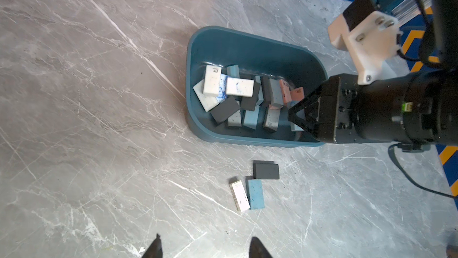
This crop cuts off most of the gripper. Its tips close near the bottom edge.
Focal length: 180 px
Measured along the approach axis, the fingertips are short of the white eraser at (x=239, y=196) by 0.15 metres.
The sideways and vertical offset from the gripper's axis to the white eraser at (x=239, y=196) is 0.05 metres right and 0.10 metres down.
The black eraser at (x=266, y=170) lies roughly 0.23 metres from the fingertips.
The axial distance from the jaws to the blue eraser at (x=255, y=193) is 0.16 metres.
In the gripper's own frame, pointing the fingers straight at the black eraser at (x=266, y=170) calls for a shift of 0.10 metres right and 0.08 metres down.
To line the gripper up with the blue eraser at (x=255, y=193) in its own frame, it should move 0.08 metres right and 0.10 metres down.
